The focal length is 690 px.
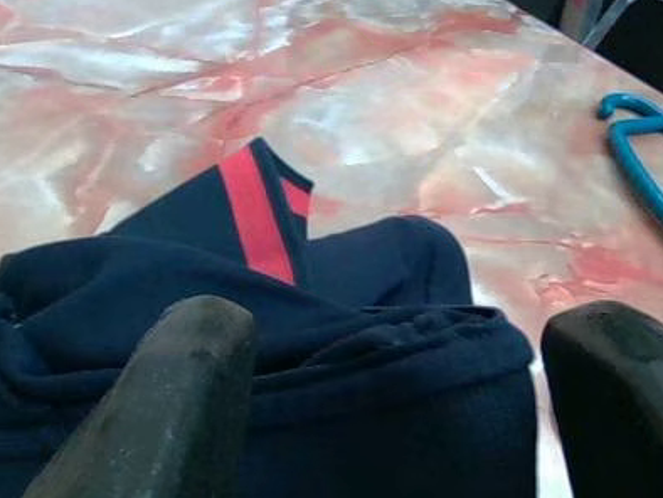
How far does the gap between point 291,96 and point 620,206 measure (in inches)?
6.81

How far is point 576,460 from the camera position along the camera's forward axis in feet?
0.290

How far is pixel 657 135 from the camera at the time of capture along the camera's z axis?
36.5 cm

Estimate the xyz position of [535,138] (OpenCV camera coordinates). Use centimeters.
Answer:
(10.5, -5.6, 35.0)

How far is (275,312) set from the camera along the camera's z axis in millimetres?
136

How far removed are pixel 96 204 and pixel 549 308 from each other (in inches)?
7.18

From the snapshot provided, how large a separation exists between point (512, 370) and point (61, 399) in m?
0.077

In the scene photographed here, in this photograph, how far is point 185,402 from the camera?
0.068m

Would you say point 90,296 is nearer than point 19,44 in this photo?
Yes

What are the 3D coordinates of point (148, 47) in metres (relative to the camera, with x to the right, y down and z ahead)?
(-0.103, -0.114, 0.399)

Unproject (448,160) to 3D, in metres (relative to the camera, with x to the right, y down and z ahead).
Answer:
(0.056, -0.042, 0.327)

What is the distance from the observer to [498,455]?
100mm

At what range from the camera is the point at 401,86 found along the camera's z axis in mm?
385

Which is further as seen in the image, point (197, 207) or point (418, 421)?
point (197, 207)

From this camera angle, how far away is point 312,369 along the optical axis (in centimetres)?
10.6

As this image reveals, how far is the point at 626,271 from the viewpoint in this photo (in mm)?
270

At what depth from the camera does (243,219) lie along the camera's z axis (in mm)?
221

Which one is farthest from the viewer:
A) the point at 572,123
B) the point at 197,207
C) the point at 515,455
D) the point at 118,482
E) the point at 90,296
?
the point at 572,123

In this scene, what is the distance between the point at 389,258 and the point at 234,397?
145 mm

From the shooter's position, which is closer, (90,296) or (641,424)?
(641,424)

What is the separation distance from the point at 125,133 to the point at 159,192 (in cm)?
5.2

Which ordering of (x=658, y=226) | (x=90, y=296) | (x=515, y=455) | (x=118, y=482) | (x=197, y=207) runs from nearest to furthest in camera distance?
(x=118, y=482)
(x=515, y=455)
(x=90, y=296)
(x=197, y=207)
(x=658, y=226)

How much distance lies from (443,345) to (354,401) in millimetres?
16
